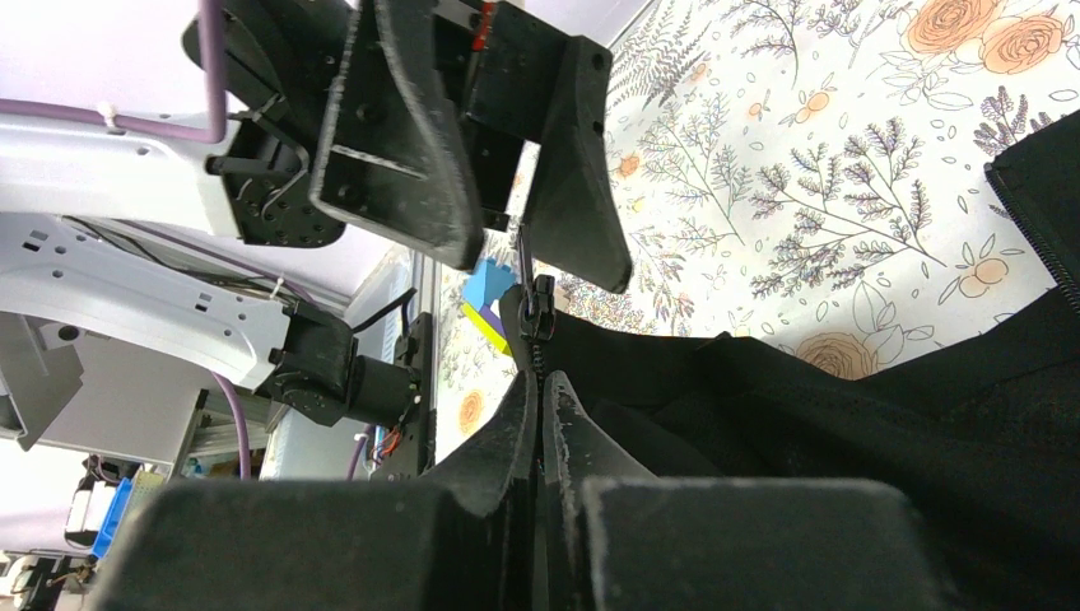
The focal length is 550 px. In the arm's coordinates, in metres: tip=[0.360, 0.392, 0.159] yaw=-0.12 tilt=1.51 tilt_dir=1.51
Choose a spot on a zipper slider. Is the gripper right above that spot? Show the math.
Zipper slider: at (531, 309)
Where the gripper would land: (816, 488)
Error right in the image ≈ 0.003 m
Error up in the image ≈ 0.019 m
Image right, in the arm's axes = (cos(yaw), sin(yaw)) = (cos(-0.12), sin(-0.12)) = (0.993, -0.120)
Image up, in the arm's axes = (-sin(yaw), cos(yaw)) = (0.120, 0.993)
Move = error right × image right + error up × image up = 0.003 × (0.993, -0.120) + 0.019 × (0.120, 0.993) = (0.005, 0.019) m
New position = tip + move = (0.360, 0.392) + (0.005, 0.019) = (0.365, 0.411) m
Distance to move = √(0.005² + 0.019²) = 0.01965 m
Lined up (within 0.02 m)? 0.01965 < 0.02, so yes
